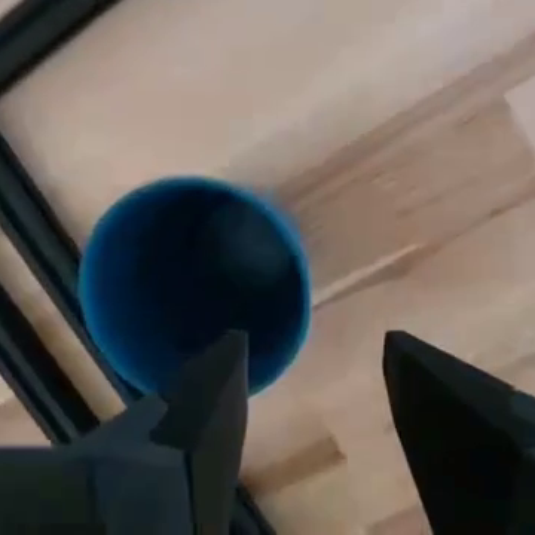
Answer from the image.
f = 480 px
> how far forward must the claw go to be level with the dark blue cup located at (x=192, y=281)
14.1 centimeters.
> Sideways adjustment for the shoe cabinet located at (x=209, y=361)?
I can't tell, because I don't see any shoe cabinet.
